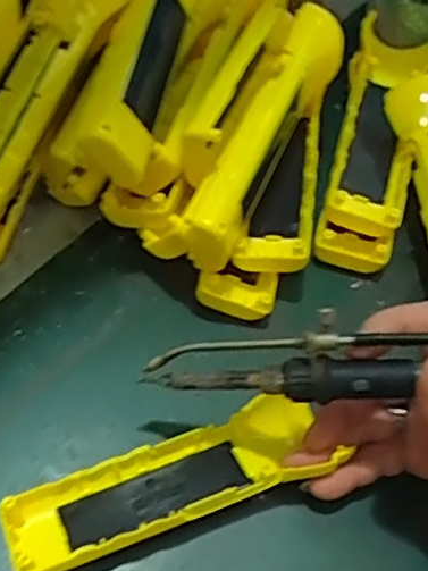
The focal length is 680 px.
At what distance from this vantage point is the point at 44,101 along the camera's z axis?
361 millimetres

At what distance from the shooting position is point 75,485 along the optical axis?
31.7 centimetres

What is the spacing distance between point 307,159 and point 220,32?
3.56 inches

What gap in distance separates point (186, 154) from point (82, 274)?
0.091m

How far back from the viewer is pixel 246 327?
388 millimetres

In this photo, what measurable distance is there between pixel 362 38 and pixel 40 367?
30.8 cm

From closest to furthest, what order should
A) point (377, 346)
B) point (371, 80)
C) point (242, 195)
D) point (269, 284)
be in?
1. point (377, 346)
2. point (242, 195)
3. point (269, 284)
4. point (371, 80)

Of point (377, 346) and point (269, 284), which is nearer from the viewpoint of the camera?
point (377, 346)

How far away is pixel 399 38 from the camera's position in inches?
20.13

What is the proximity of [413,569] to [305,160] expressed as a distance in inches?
9.32

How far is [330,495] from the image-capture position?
12.82 inches

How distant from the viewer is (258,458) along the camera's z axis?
33.4 centimetres

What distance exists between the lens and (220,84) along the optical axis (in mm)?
381

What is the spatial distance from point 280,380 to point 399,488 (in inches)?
3.73

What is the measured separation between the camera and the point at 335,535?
328mm

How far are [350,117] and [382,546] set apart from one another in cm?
26.1

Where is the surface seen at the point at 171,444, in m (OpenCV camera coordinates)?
(-0.020, 0.078, 0.331)

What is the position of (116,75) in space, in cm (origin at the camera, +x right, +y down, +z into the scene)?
(-5.0, -10.5, 35.7)

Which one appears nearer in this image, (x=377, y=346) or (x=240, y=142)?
(x=377, y=346)

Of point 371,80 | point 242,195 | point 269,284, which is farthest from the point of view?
point 371,80

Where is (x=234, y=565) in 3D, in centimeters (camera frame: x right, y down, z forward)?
(1.0, 13.2, 31.4)

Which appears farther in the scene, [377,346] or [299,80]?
[299,80]

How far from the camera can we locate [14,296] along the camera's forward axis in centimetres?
38.4
